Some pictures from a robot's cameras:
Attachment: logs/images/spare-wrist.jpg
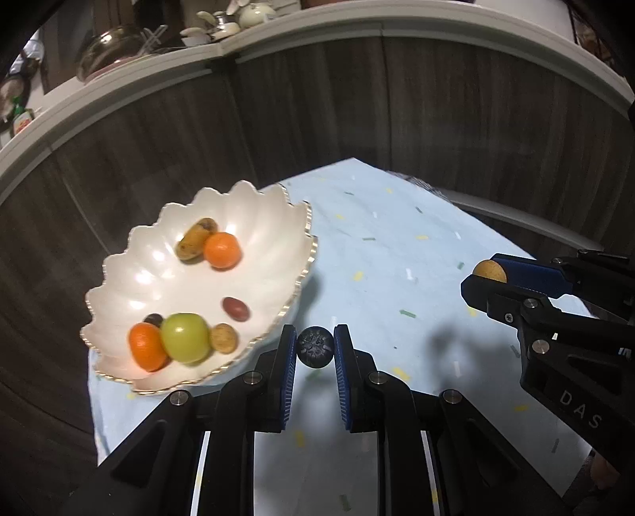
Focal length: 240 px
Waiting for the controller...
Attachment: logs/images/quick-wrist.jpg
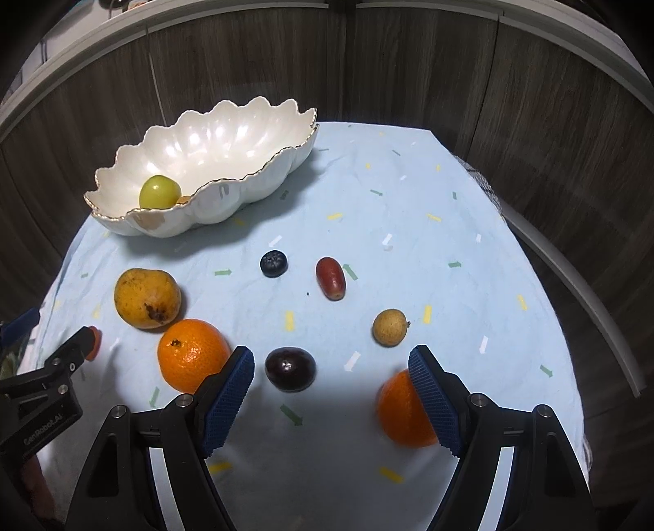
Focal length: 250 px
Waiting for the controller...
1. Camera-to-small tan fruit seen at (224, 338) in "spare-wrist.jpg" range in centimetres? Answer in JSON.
{"estimate_cm": 19.4}
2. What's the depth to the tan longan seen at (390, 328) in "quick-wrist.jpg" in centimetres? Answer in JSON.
{"estimate_cm": 14.7}
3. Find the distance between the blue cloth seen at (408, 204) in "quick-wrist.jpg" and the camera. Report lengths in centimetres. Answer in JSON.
{"estimate_cm": 24.3}
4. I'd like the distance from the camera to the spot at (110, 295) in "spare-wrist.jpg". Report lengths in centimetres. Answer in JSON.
{"estimate_cm": 22.4}
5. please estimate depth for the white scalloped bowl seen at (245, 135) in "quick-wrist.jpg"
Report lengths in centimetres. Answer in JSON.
{"estimate_cm": 30.6}
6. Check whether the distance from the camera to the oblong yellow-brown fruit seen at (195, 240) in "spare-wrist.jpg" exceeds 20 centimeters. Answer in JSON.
{"estimate": true}
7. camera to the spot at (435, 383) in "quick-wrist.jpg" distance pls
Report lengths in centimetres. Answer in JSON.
{"estimate_cm": 8.3}
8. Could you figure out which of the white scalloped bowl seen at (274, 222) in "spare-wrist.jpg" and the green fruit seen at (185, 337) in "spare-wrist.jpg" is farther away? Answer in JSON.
{"estimate": "white scalloped bowl"}
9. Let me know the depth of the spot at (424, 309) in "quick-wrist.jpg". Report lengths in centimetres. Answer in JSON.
{"estimate_cm": 17.2}
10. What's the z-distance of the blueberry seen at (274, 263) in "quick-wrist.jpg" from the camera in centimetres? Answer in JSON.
{"estimate_cm": 18.5}
